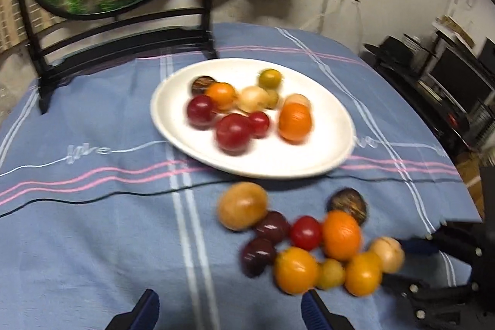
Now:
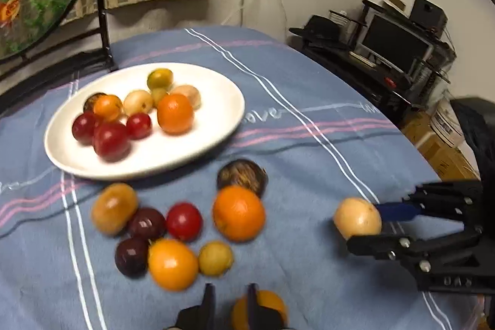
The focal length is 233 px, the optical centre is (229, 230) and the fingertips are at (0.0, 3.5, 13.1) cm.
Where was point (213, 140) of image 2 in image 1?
[331, 161]
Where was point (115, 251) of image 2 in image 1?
[241, 248]
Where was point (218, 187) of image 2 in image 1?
[330, 208]
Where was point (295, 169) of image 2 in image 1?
[386, 203]
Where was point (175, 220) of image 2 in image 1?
[301, 231]
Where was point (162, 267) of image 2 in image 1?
[292, 272]
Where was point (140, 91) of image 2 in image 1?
[257, 88]
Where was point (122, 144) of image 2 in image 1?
[246, 140]
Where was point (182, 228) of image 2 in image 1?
[306, 240]
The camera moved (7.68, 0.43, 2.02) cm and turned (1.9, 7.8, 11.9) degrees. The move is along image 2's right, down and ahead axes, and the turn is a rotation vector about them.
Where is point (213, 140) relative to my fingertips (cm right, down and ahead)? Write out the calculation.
Match in image 1: (331, 161)
Lens distortion: too large to triangulate
Depth by eye ≈ 20.5 cm
Right of the camera ≈ -1.5 cm
Down from the camera ≈ -8.4 cm
Offset = (right, down, depth) - fingertips = (-1.5, -8.4, 20.5) - (0.0, 3.5, 13.1) = (-1.5, -11.9, 7.4) cm
Would the fingertips close on that exact spot? no
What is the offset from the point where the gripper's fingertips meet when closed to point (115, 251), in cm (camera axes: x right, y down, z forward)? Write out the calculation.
Match in image 1: (241, 248)
Lens distortion: too large to triangulate
Depth by eye ≈ 16.1 cm
Right of the camera ≈ -8.6 cm
Down from the camera ≈ 1.6 cm
Offset = (right, down, depth) - fingertips = (-8.6, 1.6, 16.1) - (0.0, 3.5, 13.1) = (-8.6, -1.9, 3.0) cm
Would the fingertips close on that exact spot? no
